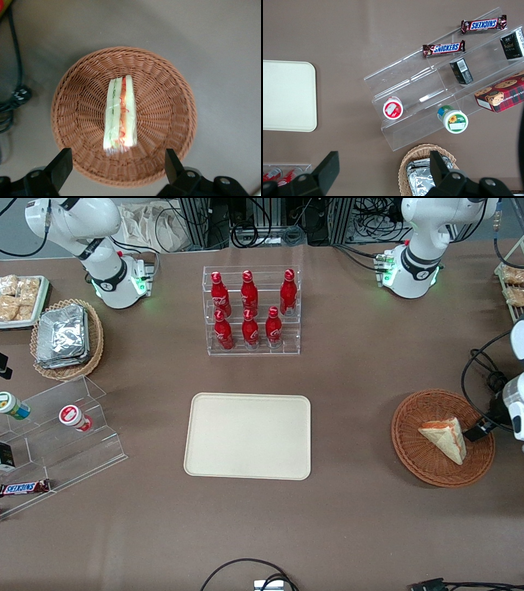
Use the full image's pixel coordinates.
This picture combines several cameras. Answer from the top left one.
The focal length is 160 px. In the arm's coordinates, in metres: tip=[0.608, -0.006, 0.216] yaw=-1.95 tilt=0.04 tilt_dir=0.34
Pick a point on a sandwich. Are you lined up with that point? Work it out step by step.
Sandwich: at (119, 116)
Spot straight below the gripper: (126, 121)
Error right in the image ≈ -0.012 m
Error up in the image ≈ 0.008 m
Image right, in the arm's axes = (cos(yaw), sin(yaw)) = (cos(-1.95), sin(-1.95)) = (-0.370, -0.929)
Image up, in the arm's axes = (-sin(yaw), cos(yaw)) = (0.929, -0.370)
Move = error right · image right + error up · image up = -0.012 · (-0.370, -0.929) + 0.008 · (0.929, -0.370) = (0.012, 0.008) m
Goal = tip + move = (0.608, -0.006) + (0.012, 0.008) = (0.620, 0.002) m
Length of the move = √(0.012² + 0.008²) = 0.014 m
Lined up (within 0.02 m)? 0.014 < 0.02, so yes
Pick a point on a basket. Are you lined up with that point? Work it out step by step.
Basket: at (163, 106)
Spot straight below the gripper: (126, 121)
Error right in the image ≈ 0.079 m
Error up in the image ≈ 0.012 m
Image right, in the arm's axes = (cos(yaw), sin(yaw)) = (cos(-1.95), sin(-1.95)) = (-0.370, -0.929)
Image up, in the arm's axes = (-sin(yaw), cos(yaw)) = (0.929, -0.370)
Move = error right · image right + error up · image up = 0.079 · (-0.370, -0.929) + 0.012 · (0.929, -0.370) = (-0.018, -0.078) m
Goal = tip + move = (0.608, -0.006) + (-0.018, -0.078) = (0.590, -0.084) m
Length of the move = √((-0.018)² + (-0.078)²) = 0.080 m
Lined up (within 0.02 m)? 0.080 ≥ 0.02, so no
